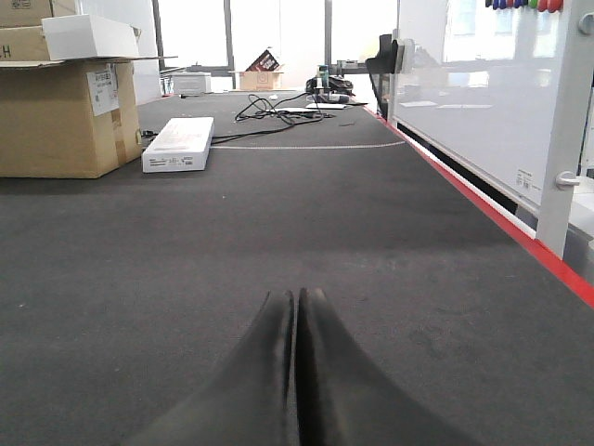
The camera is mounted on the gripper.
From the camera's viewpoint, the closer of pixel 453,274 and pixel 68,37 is pixel 453,274.
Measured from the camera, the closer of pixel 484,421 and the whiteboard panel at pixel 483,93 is pixel 484,421.
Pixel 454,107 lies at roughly one thousand eighty millimetres from the camera.
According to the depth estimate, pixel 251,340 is ninety-three millimetres from the camera.
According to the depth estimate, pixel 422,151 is one thousand two hundred thirty-two millimetres from the camera.
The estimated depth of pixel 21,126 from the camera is nine hundred eighty-two millimetres.
